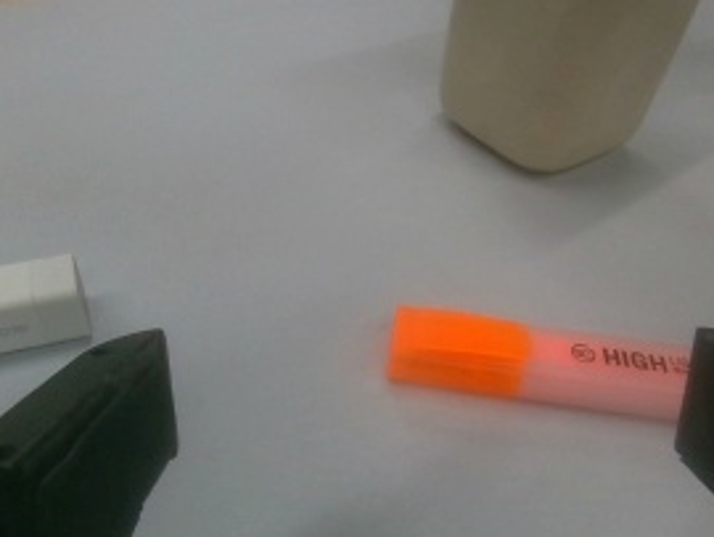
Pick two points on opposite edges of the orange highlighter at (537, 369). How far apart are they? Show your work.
Actual size ≈ 2.2 cm
Edges: (533, 399), (544, 329)
Apparent size = √((544 − 533)² + (399 − 329)²) = 71 px
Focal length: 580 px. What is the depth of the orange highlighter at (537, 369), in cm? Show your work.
Distance from the camera = focal length × actual size / apparent size = 580 × 2.2 / 71 = 18.0 cm
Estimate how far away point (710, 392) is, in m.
0.084
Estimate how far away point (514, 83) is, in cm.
23.6
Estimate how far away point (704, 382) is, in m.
0.086
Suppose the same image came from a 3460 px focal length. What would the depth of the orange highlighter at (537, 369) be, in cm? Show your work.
Distance from the camera = focal length × actual size / apparent size = 3460 × 2.2 / 71 = 107.2 cm
